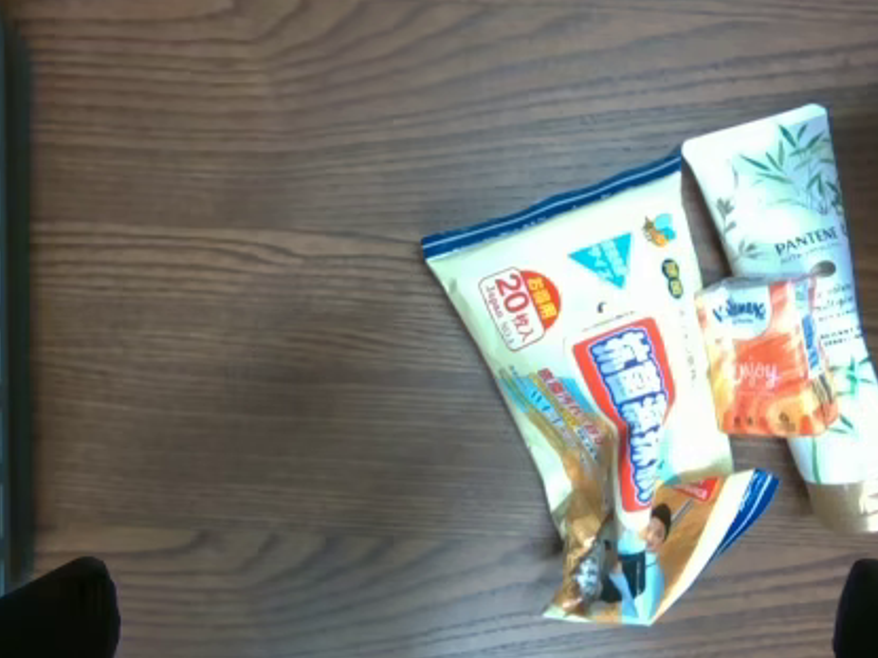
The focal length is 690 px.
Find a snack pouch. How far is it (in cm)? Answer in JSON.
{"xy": [572, 276], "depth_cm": 33.0}
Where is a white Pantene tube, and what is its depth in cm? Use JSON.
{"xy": [764, 163], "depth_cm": 34.4}
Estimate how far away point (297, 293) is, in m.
0.36
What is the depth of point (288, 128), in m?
0.36
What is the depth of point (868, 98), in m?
0.36
